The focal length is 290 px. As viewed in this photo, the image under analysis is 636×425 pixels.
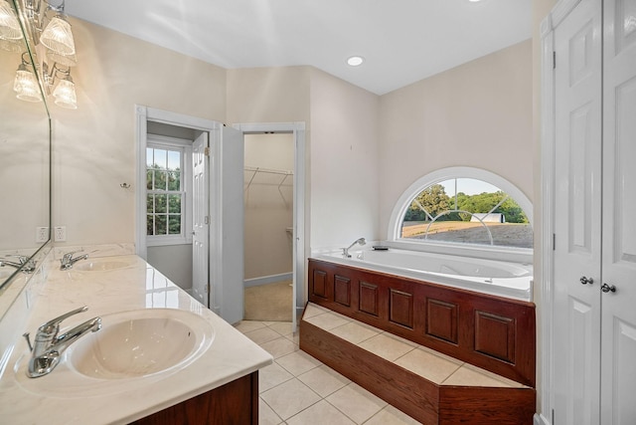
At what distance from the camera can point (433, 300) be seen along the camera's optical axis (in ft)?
6.54

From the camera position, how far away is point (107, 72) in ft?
7.69

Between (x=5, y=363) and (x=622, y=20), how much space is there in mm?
2204

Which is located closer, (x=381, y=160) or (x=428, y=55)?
(x=428, y=55)

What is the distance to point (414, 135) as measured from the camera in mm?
3387

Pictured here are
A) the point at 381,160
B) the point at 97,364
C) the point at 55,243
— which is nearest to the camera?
the point at 97,364

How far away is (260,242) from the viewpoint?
15.2 feet

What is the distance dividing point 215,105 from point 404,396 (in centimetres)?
302

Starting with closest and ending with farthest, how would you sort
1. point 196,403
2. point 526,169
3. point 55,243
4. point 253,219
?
point 196,403 → point 55,243 → point 526,169 → point 253,219

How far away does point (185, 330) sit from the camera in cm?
97

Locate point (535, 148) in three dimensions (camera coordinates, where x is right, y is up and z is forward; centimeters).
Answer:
(119, 35, 156)

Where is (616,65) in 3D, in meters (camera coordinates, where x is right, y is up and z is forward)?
(1.11, 0.55, 1.07)

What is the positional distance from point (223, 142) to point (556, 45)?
2.62 meters

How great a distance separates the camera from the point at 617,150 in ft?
3.48

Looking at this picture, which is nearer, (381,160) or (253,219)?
(381,160)

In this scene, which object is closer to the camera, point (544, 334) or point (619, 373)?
point (619, 373)

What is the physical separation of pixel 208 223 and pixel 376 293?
183cm

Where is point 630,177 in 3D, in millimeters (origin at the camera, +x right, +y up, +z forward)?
(1105, 123, 1012)

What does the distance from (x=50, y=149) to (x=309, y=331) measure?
2.39 metres

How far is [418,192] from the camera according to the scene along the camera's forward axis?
343 cm

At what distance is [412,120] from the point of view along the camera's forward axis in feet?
11.1

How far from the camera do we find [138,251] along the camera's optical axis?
248cm

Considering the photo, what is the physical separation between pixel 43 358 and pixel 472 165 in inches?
128
